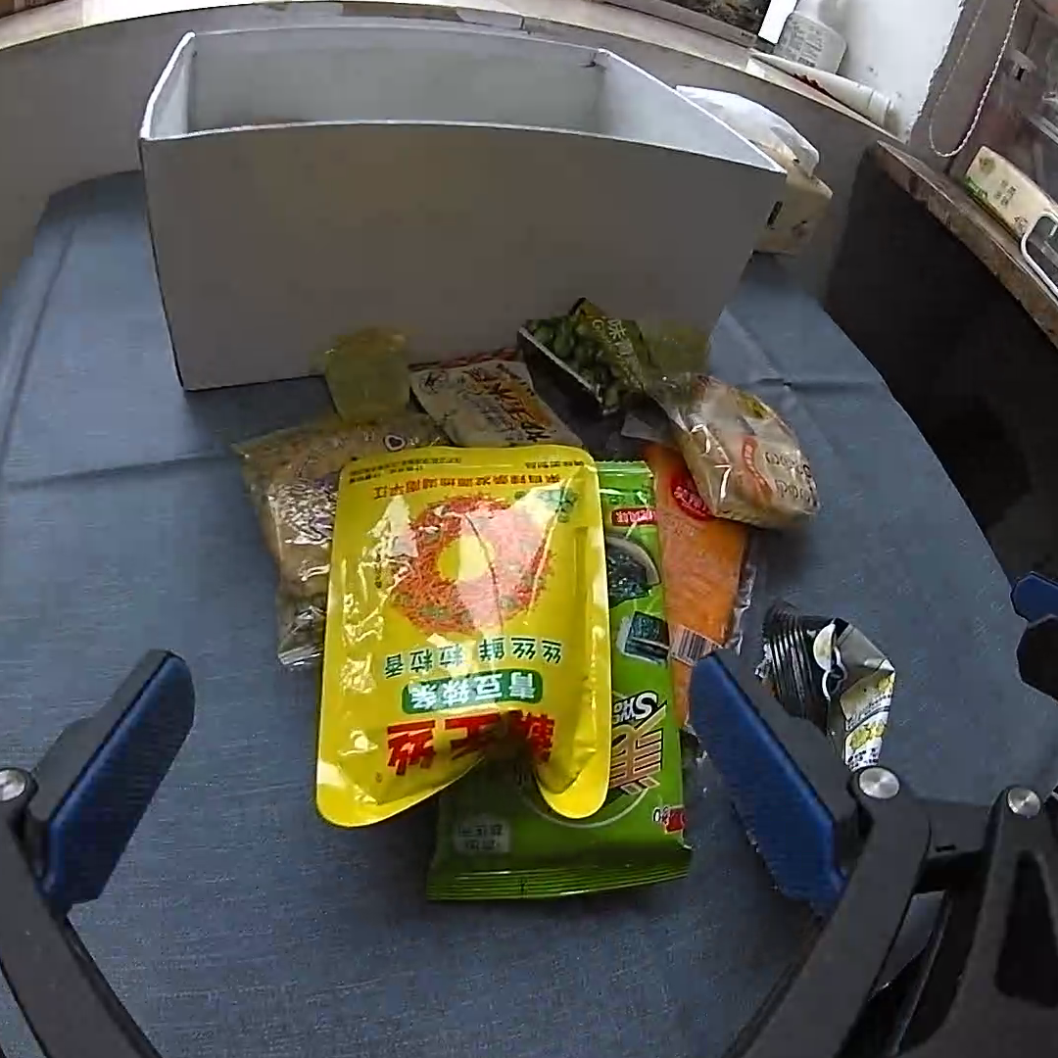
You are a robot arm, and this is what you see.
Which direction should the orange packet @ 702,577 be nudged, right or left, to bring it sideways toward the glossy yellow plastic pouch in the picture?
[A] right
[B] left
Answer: B
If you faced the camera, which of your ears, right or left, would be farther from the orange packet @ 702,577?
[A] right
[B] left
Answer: A
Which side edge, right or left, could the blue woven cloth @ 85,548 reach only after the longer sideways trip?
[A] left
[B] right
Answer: B
